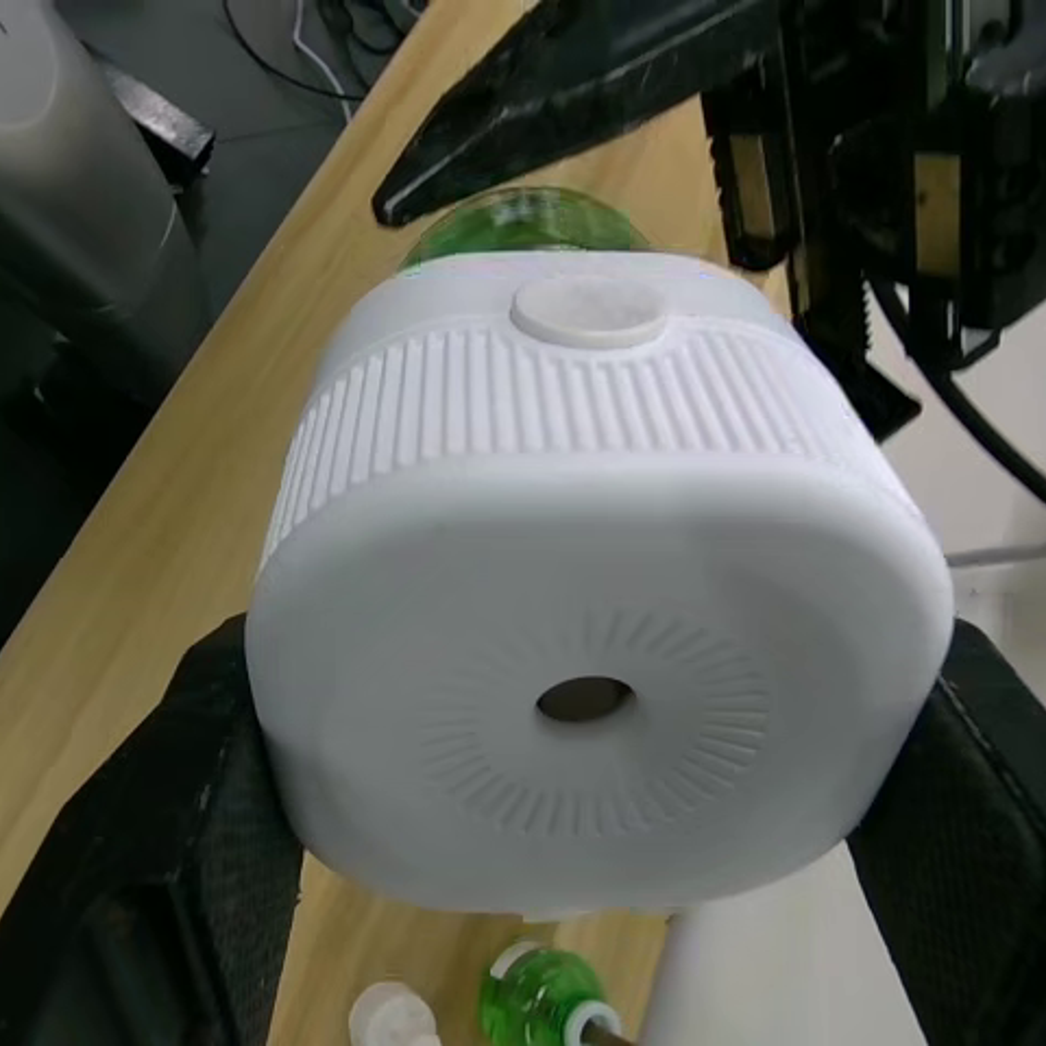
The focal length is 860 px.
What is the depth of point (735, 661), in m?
0.07
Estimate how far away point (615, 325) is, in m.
0.07
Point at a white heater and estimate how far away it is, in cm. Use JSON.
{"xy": [602, 678], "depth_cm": 7.4}
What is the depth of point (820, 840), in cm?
8.2
